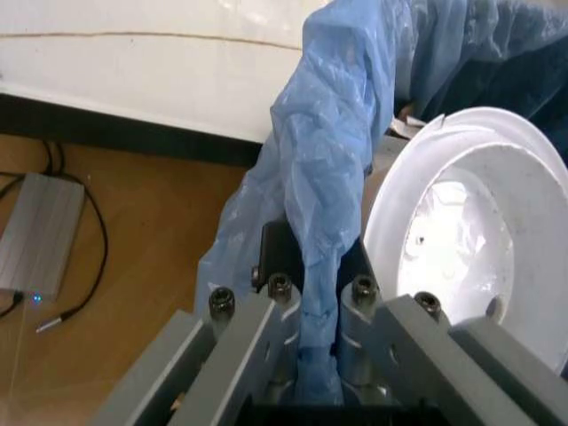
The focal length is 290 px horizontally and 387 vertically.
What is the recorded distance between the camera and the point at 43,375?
2.177 ft

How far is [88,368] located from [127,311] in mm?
131

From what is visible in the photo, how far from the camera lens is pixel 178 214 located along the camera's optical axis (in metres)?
0.97

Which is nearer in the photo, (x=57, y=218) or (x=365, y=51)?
(x=365, y=51)

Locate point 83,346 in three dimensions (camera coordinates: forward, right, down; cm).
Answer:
(72.0, -49.9, 25.1)

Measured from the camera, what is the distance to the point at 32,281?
690 mm

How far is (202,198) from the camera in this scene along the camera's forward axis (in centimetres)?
103.0

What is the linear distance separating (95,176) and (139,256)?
9.47 inches

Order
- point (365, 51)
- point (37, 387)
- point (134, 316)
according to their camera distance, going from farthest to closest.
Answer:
point (134, 316) > point (37, 387) > point (365, 51)

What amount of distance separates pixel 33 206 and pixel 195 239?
16.94 inches

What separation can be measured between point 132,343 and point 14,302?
0.907 feet

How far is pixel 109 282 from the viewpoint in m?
0.80

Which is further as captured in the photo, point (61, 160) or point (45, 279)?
point (61, 160)

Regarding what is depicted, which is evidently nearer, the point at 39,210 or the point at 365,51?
the point at 365,51

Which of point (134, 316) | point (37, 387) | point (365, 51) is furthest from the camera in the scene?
point (134, 316)

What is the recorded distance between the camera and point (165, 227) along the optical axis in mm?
931

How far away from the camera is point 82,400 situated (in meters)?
0.68

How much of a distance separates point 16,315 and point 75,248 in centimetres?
16.7

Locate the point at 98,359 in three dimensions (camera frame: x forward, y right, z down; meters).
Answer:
(0.722, -0.462, 0.277)

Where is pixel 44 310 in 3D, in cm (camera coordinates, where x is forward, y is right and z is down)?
(71.2, -59.2, 18.0)

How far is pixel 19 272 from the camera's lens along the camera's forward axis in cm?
68.5

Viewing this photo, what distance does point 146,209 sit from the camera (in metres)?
0.92
